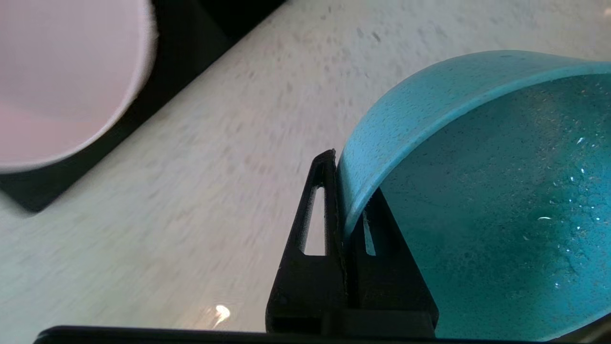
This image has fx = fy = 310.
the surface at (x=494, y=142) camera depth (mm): 142
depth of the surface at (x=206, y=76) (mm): 169
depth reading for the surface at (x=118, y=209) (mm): 183
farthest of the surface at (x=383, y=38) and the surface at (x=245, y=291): surface at (x=245, y=291)
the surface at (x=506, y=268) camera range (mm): 153
